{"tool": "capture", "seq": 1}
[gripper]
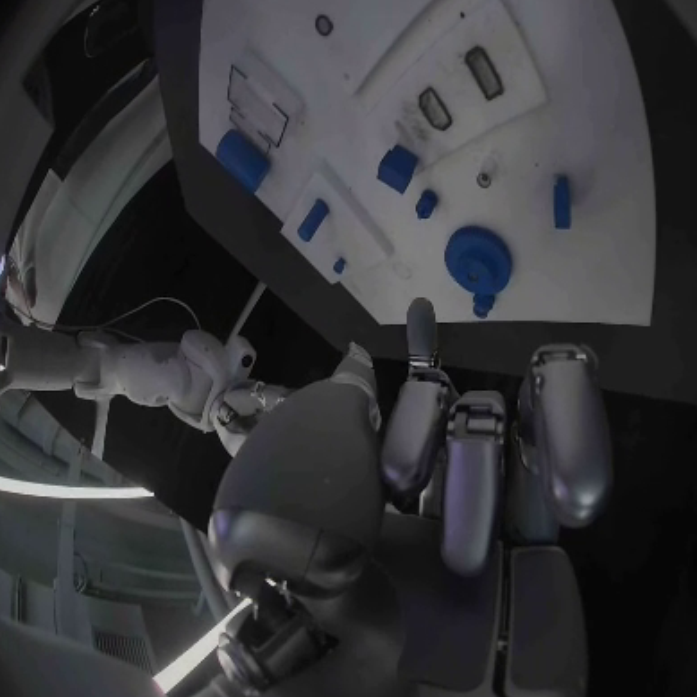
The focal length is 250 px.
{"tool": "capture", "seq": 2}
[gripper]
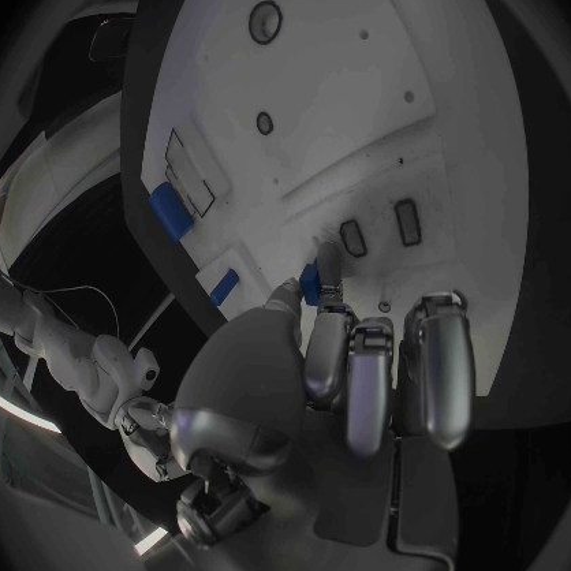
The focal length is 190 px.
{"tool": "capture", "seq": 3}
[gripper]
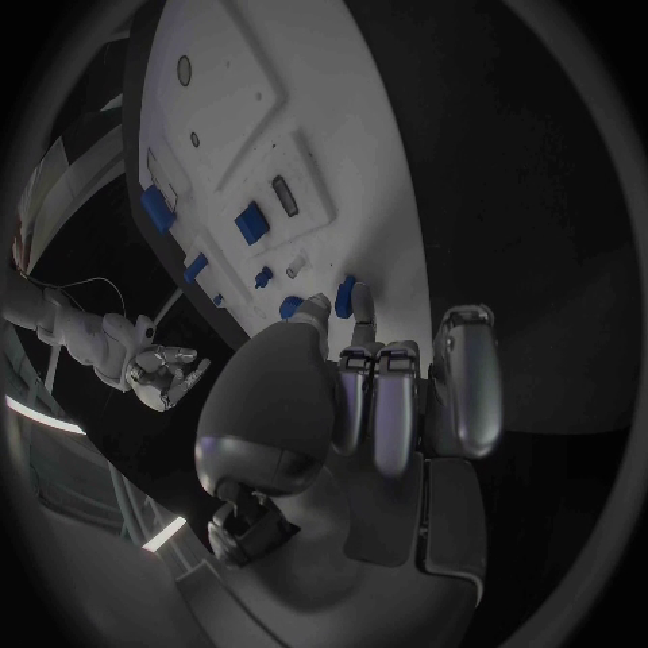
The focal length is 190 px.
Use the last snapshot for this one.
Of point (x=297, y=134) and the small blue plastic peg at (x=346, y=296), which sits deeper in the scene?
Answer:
the small blue plastic peg at (x=346, y=296)
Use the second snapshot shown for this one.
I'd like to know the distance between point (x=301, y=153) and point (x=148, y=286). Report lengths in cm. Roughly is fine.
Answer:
164 centimeters
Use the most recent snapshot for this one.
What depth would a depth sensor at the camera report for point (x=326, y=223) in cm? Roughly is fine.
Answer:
11 centimeters
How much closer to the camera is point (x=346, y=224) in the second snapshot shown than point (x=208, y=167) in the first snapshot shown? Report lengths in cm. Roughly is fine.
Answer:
24 centimeters
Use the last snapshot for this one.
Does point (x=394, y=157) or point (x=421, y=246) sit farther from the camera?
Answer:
point (x=421, y=246)
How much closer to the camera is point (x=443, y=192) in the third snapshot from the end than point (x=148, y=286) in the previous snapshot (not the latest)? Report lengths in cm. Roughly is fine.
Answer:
111 centimeters
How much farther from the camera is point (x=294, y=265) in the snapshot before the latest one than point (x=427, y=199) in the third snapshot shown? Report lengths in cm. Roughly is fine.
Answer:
9 centimeters
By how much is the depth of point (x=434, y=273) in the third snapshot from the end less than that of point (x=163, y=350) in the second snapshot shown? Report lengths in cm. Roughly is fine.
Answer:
108 centimeters
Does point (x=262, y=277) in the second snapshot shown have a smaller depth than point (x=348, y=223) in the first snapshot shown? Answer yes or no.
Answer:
yes
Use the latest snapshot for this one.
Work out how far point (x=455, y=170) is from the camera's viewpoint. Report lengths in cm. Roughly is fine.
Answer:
7 centimeters
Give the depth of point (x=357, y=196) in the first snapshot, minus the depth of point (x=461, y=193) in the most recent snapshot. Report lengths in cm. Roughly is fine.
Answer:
16 centimeters
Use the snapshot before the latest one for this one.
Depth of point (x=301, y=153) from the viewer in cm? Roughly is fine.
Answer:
11 centimeters
